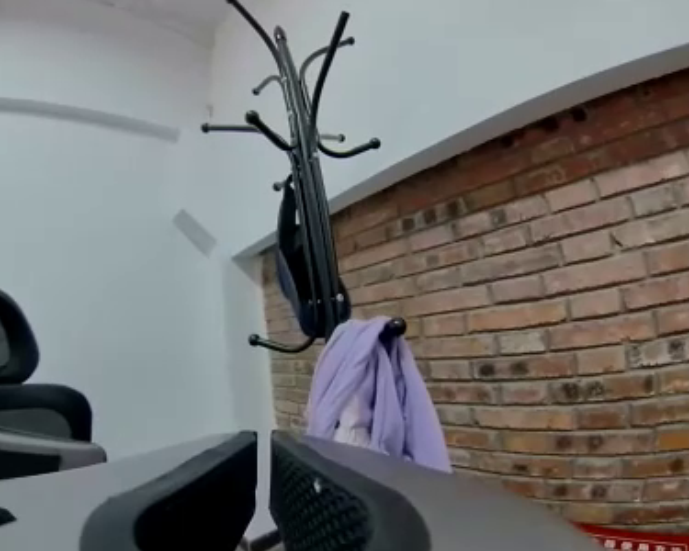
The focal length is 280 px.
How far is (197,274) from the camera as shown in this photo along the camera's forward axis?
1132 mm

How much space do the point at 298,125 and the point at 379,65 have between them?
43.0 cm

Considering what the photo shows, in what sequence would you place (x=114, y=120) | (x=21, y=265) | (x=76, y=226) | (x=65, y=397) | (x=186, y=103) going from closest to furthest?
(x=65, y=397), (x=21, y=265), (x=76, y=226), (x=114, y=120), (x=186, y=103)

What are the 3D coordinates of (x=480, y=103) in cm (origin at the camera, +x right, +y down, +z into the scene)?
(30.4, -35.8, 55.2)

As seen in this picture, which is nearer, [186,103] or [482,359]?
[482,359]

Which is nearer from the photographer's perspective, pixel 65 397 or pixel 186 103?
pixel 65 397

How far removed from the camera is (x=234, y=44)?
1.23 metres

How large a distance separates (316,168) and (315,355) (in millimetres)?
728

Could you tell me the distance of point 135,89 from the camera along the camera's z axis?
1.02 meters

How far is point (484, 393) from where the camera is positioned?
647 millimetres

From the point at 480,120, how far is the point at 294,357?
958 millimetres

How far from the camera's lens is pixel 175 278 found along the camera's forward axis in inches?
41.21

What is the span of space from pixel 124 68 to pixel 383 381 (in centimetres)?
182.0

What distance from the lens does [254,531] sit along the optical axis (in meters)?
0.92

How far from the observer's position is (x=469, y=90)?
0.56m

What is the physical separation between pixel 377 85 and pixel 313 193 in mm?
482

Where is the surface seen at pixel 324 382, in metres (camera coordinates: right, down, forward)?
(-0.020, 0.127, 0.318)

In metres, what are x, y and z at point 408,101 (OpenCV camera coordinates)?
(0.175, -0.422, 0.655)

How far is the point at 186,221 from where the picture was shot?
1.09 m

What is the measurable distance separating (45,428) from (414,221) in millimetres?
947

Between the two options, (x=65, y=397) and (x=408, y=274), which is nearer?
(x=65, y=397)

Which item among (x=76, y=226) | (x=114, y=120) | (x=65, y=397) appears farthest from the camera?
(x=114, y=120)

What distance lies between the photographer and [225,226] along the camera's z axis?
1163mm
